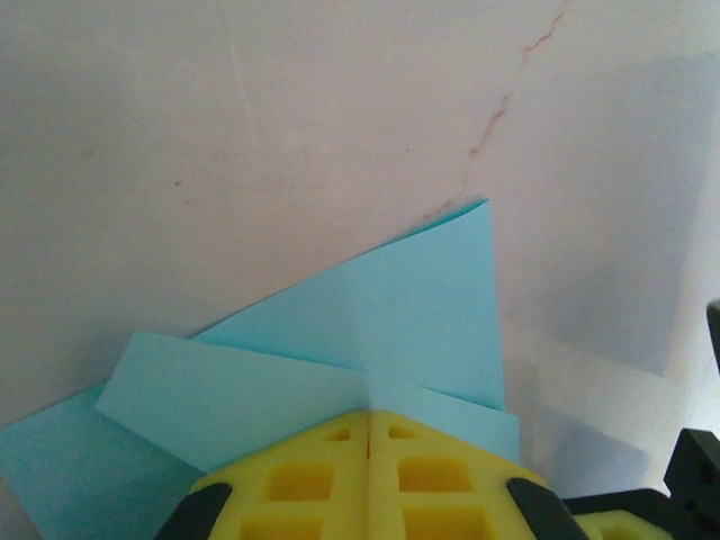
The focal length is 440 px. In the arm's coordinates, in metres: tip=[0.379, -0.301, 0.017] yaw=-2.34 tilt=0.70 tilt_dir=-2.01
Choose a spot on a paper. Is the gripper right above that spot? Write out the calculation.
Paper: pixel (395, 304)
Going straight down, the gripper lands at: (365, 432)
Gap right in the image: about 0.008 m
Gap up in the image: about 0.027 m
Image right, in the arm's axes = (cos(yaw), sin(yaw)) = (cos(-2.34), sin(-2.34)) = (-0.696, -0.718)
Image up, in the arm's axes = (-sin(yaw), cos(yaw)) = (0.718, -0.696)
Move = gap right * image right + gap up * image up = 0.008 * (-0.696, -0.718) + 0.027 * (0.718, -0.696) = (0.014, -0.025) m
Target = tip + move = (0.379, -0.301) + (0.014, -0.025) = (0.393, -0.326) m
Length of the move = sqrt(0.014^2 + (-0.025)^2) = 0.029 m
Lined up (within 0.02 m)? 0.029 >= 0.02, so no
